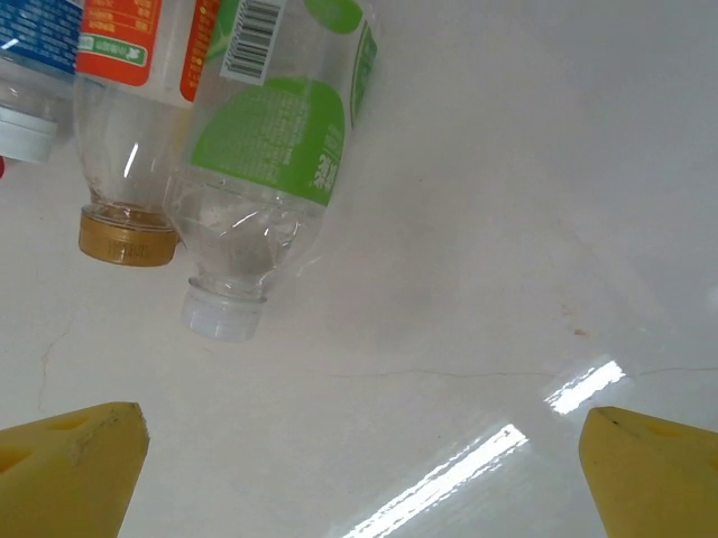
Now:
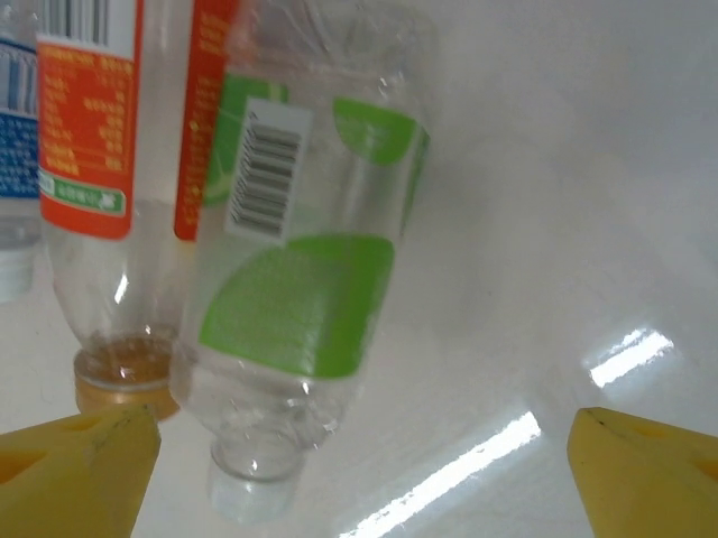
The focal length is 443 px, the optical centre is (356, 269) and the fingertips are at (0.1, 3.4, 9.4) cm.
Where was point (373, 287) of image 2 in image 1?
[327, 131]
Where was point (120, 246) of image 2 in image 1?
[138, 91]
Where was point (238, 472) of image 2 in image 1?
[214, 292]
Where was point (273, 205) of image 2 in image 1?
[257, 56]
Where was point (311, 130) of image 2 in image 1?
[287, 3]
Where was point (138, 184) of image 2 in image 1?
[158, 44]
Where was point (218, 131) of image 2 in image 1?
[221, 9]
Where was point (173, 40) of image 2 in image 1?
out of view
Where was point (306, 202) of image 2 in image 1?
[281, 56]
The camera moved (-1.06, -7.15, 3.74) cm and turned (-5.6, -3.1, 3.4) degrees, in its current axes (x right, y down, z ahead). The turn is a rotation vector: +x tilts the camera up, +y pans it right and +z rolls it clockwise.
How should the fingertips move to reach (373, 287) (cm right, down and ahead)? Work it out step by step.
Match in image 1: (327, 131)
Lens distortion: small
Corrected for the turn = (327, 131) rotated by (5.6, 3.1, -3.4) degrees = (341, 84)
Disparity in y = 84 - 287 = -203 px
Pixels from centre = 84 - 269 = -185 px
Depth = (focal length * move down - pixels from centre * move ahead) / disparity = (443 * (-7.15) - (-185) * 3.74) / (-203) = (-3167.45 - (-691.9)) / (-203) = -2475.55 / (-203) = 12.2 cm
Right of the camera = (x - centre x) * depth / focal length = (373 - 356) * 12.2 / 443 = 0.5 cm
Down from the camera = (y - centre y) * depth / focal length = (287 - 269) * 12.2 / 443 = 0.5 cm
Offset = (right, down, depth) - fingertips = (0.5, 0.5, 12.2) - (0.1, 3.4, 9.4) = (0.4, -2.9, 2.8) cm
Between the fingers? no
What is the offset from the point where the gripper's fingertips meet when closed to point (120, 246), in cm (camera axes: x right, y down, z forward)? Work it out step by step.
Match in image 1: (138, 91)
Lens distortion: small
Corrected for the turn = (138, 91) rotated by (5.6, 3.1, -3.4) degrees = (147, 57)
Disparity in y = 57 - 246 = -189 px
Pixels from centre = 57 - 269 = -212 px
Depth = (focal length * move down - pixels from centre * move ahead) / disparity = (443 * (-7.15) - (-212) * 3.74) / (-189) = (-3167.45 - (-792.88)) / (-189) = -2374.57 / (-189) = 12.6 cm
Right of the camera = (x - centre x) * depth / focal length = (120 - 356) * 12.6 / 443 = -6.7 cm
Down from the camera = (y - centre y) * depth / focal length = (246 - 269) * 12.6 / 443 = -0.7 cm
Offset = (right, down, depth) - fingertips = (-6.7, -0.7, 12.6) - (0.1, 3.4, 9.4) = (-6.8, -4.1, 3.2) cm
Between the fingers? no
